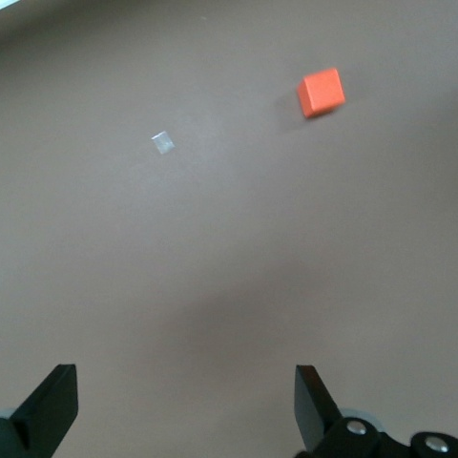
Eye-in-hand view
**Tell me the width of the block at (319, 90) in the real world.
A. 14 cm B. 4 cm C. 9 cm D. 6 cm**
D

**Depth estimate for the block at (319, 90), please.
A. 25 cm B. 229 cm C. 109 cm D. 52 cm**
D

